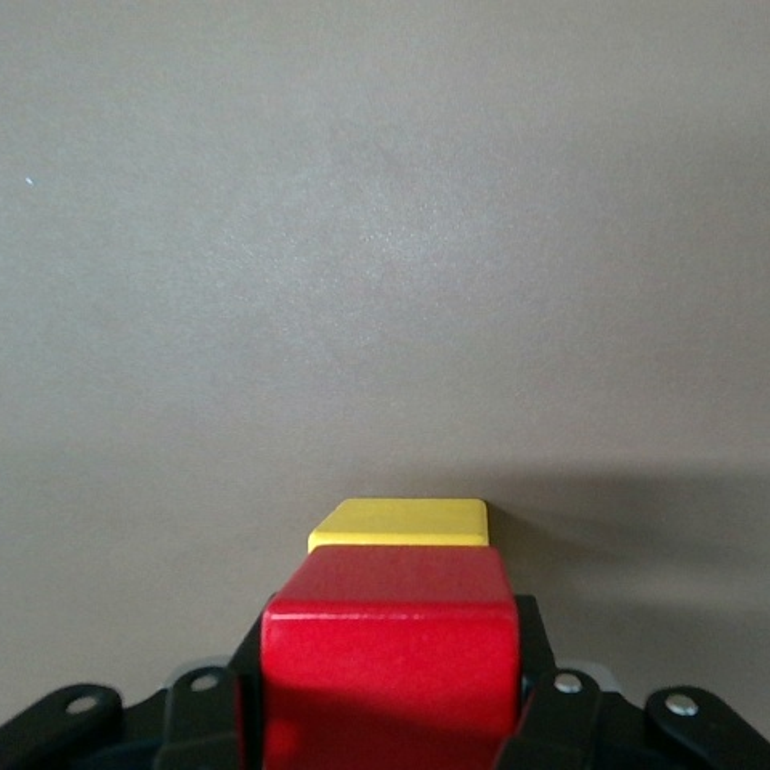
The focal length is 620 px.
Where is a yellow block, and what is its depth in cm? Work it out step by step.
Pixel: (363, 520)
Edges: (320, 525), (487, 519)
Size in the image = √((487 - 320)² + (525 - 519)²) = 167 px
Actual size ≈ 4.9 cm
Depth = focal length · actual size / size in the image = 620 · 4.9 / 167 = 18.2 cm
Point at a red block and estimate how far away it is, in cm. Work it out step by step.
Pixel: (392, 640)
Edges: (262, 657), (518, 657)
Size in the image = 518 - 262 = 256 px
Actual size ≈ 4.9 cm
Depth = focal length · actual size / size in the image = 620 · 4.9 / 256 = 11.9 cm
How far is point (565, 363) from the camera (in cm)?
21.1
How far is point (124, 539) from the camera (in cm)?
22.4
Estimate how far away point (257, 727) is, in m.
0.12
